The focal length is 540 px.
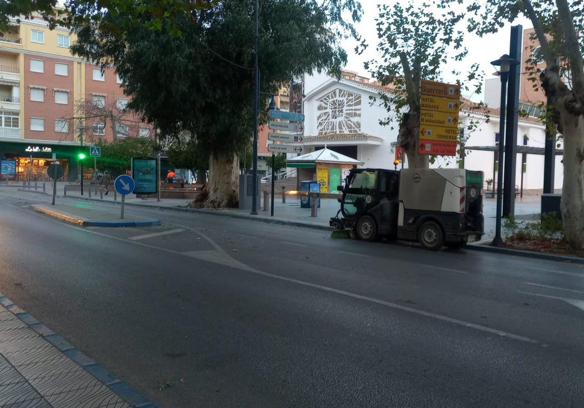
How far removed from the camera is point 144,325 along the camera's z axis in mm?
6098

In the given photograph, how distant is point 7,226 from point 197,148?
1136cm

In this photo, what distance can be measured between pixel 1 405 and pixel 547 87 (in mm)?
12720

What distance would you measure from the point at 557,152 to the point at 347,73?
44823mm

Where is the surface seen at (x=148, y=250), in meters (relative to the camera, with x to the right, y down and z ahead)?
(-3.09, 1.01, 11.57)

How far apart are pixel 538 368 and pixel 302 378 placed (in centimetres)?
218

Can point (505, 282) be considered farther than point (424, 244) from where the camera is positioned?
No

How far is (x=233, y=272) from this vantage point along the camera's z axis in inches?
363

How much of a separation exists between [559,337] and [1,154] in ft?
185

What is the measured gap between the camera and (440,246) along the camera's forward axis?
13.3 meters

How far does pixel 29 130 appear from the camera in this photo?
52688 millimetres

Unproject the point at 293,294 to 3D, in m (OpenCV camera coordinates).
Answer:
(0.02, 1.29, 7.65)

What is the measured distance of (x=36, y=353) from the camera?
4878 mm

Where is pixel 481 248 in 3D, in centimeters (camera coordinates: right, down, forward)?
(487, 114, 1383)

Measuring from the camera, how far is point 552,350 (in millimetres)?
5429

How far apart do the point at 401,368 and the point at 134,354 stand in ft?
8.28

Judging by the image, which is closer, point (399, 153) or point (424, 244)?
point (424, 244)

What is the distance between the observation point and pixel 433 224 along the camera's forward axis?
528 inches

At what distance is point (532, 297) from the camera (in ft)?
26.1

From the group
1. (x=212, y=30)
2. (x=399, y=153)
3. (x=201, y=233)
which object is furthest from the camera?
(x=399, y=153)

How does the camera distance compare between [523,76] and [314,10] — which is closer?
[314,10]

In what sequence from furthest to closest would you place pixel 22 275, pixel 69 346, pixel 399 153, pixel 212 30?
pixel 399 153, pixel 212 30, pixel 22 275, pixel 69 346

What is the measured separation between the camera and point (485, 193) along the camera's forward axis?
3981 cm
